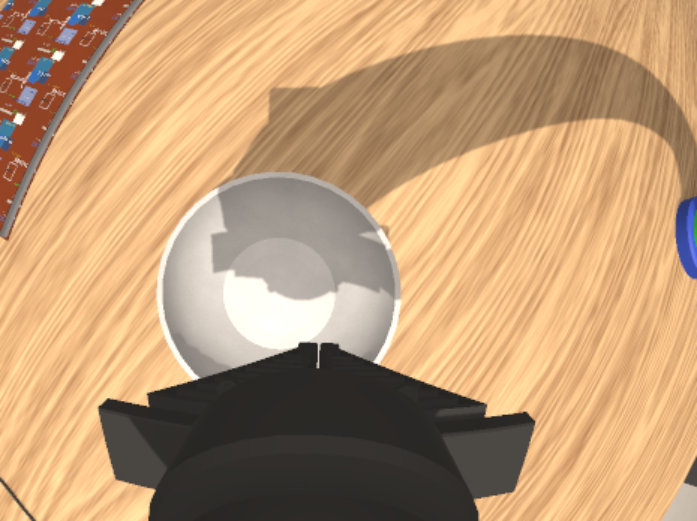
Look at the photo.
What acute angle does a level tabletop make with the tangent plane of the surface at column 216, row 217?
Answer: approximately 63 degrees
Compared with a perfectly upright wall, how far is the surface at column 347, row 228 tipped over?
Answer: approximately 30 degrees
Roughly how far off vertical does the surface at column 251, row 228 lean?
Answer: approximately 49 degrees
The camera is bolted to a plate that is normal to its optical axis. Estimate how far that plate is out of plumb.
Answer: approximately 79 degrees
